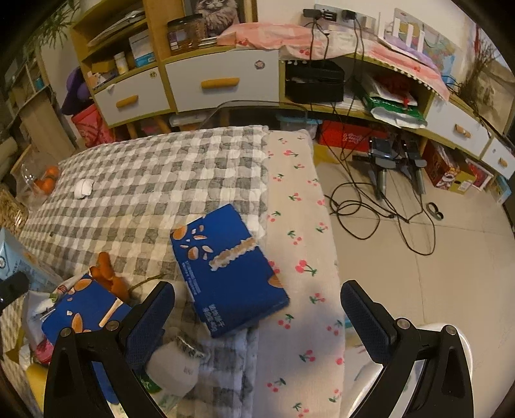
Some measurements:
The blue carton at (233, 285) is fixed in place; which horizontal direction should the grey checked cloth at (153, 185) be shifted to reach it?
Right

Okay, so there's the blue carton at (233, 285). Is the grey checked cloth at (153, 185) farther from the camera than that, or closer?
Farther

Relative to where the grey checked cloth at (153, 185) is in the frame, is the blue carton at (233, 285) up or down?
Down

Quick check: is the blue carton at (233, 285) less than 0.04 meters wide? (yes/no)
No

